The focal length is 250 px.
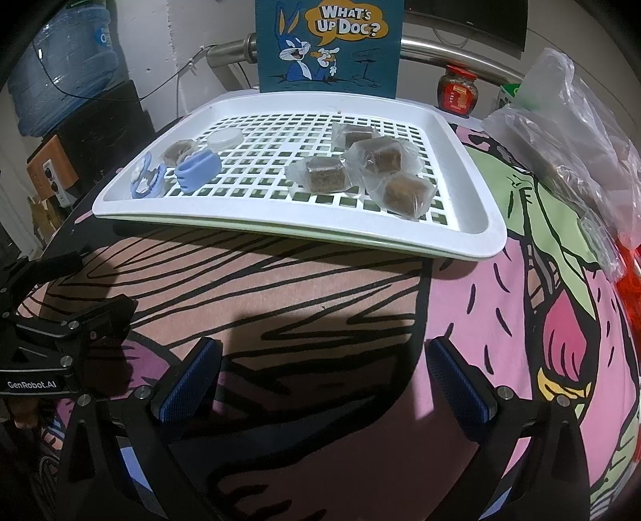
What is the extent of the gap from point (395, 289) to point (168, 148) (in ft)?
0.796

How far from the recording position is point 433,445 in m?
0.081

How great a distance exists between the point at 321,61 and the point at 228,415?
1.607 ft

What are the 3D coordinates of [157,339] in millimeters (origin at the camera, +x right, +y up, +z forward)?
(-93, -40, 112)

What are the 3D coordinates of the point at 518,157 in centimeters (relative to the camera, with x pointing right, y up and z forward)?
(28.3, 16.0, 24.2)

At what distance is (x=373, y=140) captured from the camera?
0.485 ft

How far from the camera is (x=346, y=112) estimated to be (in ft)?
0.871

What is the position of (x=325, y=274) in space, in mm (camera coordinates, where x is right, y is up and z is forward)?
(2, -3, 138)

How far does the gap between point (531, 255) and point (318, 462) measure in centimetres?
20.1

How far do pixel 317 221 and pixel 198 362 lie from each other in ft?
0.259

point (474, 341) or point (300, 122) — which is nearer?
point (474, 341)

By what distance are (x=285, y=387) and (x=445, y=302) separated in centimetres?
9.6

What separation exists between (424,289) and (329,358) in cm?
6.6

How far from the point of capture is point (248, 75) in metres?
0.550

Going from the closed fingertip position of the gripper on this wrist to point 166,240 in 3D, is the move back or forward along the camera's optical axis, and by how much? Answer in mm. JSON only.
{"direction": "forward", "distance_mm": 28}

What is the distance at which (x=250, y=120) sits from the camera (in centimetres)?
26.2

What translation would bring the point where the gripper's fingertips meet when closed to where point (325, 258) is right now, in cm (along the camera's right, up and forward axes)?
(0.1, 4.3, 1.6)

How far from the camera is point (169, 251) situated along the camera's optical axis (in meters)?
0.151

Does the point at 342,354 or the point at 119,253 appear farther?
the point at 119,253

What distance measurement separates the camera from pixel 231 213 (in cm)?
11.4

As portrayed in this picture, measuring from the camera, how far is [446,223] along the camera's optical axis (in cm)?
14.9

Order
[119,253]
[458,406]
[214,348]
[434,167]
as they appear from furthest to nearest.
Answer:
[434,167] > [119,253] > [214,348] > [458,406]

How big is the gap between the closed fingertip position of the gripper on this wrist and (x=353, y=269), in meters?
0.041

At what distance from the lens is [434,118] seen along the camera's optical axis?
8.96 inches

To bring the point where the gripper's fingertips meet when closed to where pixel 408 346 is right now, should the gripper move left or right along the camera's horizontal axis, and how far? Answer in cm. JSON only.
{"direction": "right", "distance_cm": 4.2}

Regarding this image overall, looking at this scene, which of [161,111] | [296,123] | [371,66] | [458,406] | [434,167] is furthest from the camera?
[161,111]

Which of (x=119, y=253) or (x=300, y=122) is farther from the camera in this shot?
(x=300, y=122)
